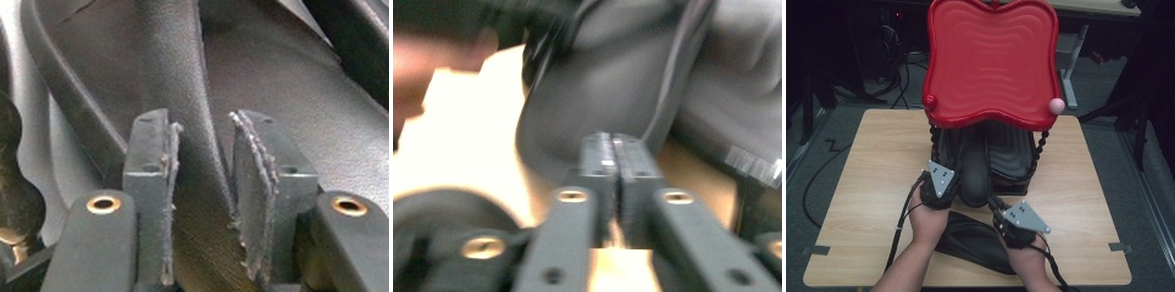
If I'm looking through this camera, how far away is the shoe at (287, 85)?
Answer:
Approximately 8.2 in.
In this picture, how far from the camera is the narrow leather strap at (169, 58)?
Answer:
Approximately 5.7 in.
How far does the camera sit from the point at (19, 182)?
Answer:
Approximately 3.2 in.
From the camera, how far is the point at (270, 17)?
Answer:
Approximately 9.3 in.
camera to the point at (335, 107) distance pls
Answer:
Approximately 8.1 in.
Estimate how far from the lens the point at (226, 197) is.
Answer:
Approximately 4.3 in.
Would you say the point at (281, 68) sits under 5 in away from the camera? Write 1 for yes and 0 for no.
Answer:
0
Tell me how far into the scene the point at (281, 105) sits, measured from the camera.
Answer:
Approximately 7.8 in.
